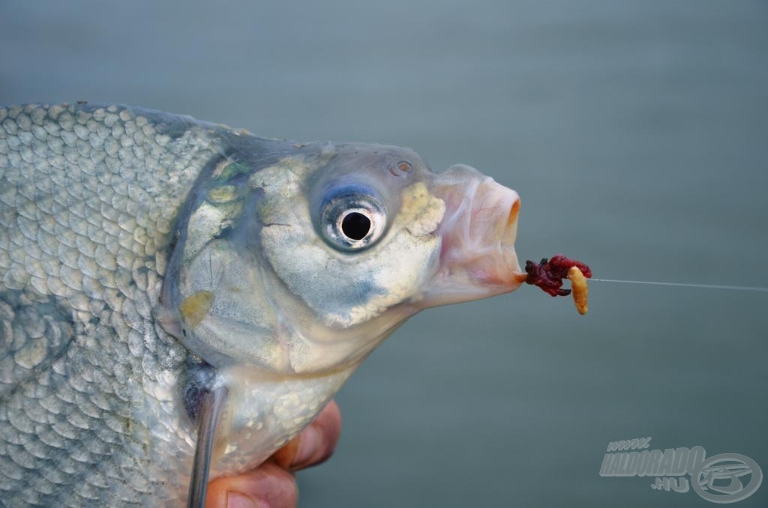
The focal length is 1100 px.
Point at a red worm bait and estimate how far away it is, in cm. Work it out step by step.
Pixel: (556, 276)
Edge pixels: (525, 263), (586, 288)
Span in the image = sqrt((586 - 525)^2 + (288 - 263)^2) = 66 px
Real span ≈ 1.4 cm
Depth = focal length * real span / span in the image = 1100 * 1.4 / 66 = 23.3 cm
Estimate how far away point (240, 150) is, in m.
0.24
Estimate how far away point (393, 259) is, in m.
0.22
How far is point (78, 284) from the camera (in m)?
0.23
